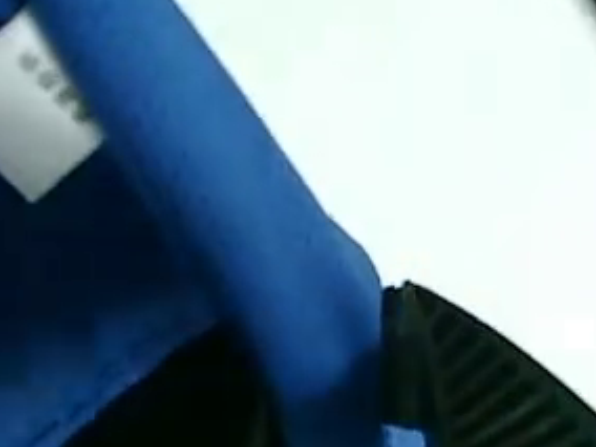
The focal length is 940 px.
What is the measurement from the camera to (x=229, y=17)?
28.9 centimetres

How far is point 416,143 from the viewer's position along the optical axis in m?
0.330

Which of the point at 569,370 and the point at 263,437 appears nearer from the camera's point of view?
the point at 263,437

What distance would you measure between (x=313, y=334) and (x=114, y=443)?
0.029m

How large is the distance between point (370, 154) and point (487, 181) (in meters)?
0.060

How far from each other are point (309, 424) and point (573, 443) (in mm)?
37

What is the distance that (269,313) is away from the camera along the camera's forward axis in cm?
12.1

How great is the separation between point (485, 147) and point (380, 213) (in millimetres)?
63

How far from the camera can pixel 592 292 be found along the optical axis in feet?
1.257

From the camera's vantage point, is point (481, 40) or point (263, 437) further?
point (481, 40)

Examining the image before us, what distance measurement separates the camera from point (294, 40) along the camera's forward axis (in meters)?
0.303

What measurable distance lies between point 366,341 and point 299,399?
0.012 metres

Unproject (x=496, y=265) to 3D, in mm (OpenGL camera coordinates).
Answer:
(74, -16, -347)

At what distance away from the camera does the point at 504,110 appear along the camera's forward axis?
364 millimetres

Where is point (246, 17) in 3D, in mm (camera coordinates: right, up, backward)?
(-16, 63, -292)

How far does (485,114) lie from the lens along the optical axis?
1.167 feet

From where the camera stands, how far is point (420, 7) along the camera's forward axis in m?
0.341

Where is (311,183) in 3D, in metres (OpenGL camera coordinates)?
(0.004, 0.013, -0.299)

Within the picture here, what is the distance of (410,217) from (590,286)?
0.106 m

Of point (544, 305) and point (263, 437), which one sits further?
point (544, 305)

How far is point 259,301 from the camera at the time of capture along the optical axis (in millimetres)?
120
